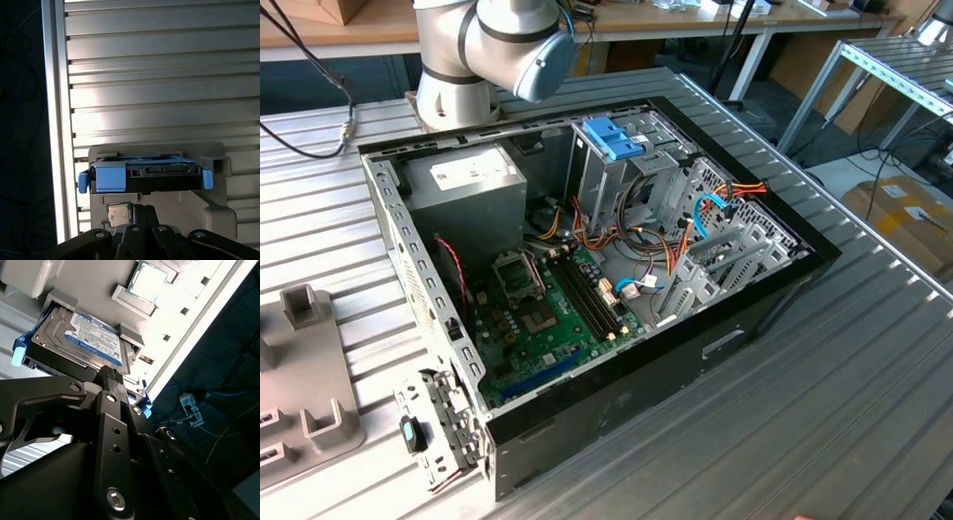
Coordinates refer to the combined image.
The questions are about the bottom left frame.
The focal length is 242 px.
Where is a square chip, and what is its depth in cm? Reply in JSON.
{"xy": [150, 281], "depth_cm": 27.5}
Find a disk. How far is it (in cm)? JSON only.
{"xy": [83, 336], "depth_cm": 22.9}
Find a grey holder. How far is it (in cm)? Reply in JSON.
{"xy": [22, 272], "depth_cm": 16.0}
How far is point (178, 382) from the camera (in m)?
1.28
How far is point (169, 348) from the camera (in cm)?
33.8
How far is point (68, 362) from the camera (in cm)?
18.3
